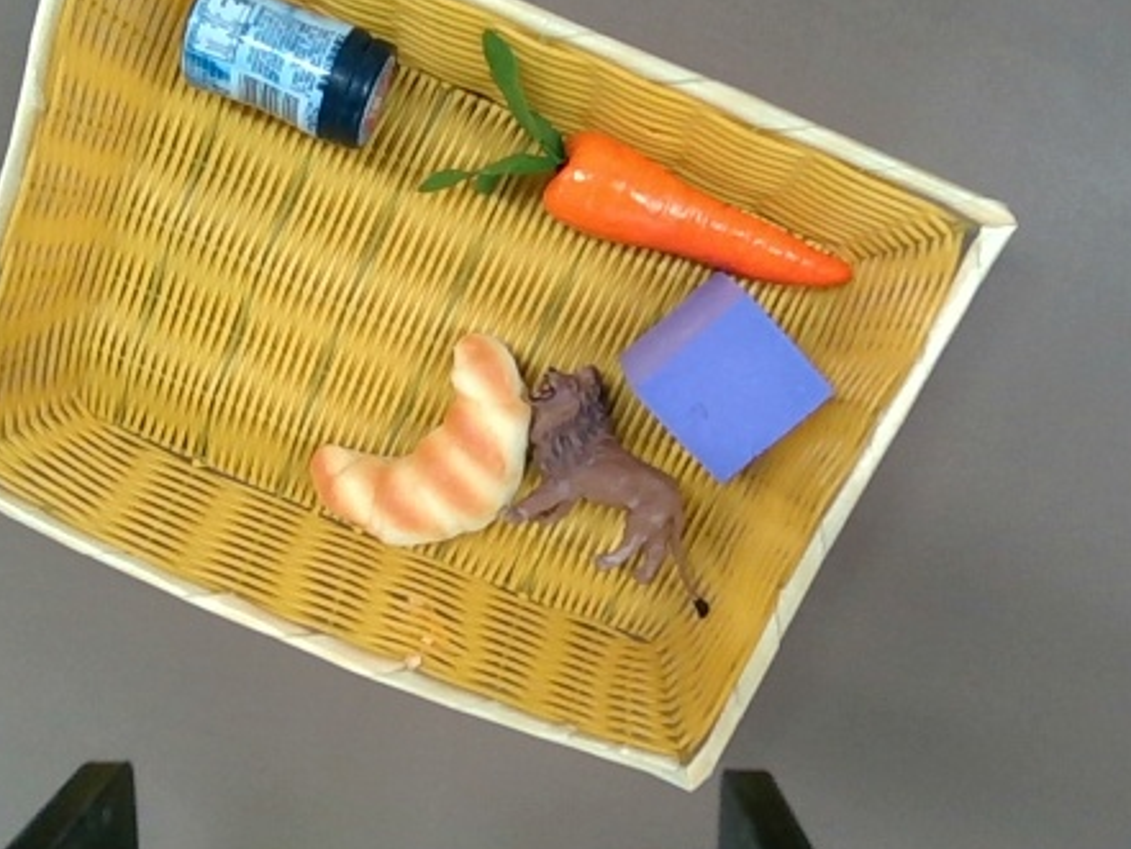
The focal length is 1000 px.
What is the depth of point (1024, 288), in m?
0.459
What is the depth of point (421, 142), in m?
0.456
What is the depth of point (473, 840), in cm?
56.0
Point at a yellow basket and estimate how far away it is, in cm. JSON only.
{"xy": [216, 291], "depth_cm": 47.7}
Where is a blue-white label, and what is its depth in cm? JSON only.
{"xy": [255, 47], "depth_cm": 39.9}
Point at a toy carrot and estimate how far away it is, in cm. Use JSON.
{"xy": [609, 188], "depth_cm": 42.0}
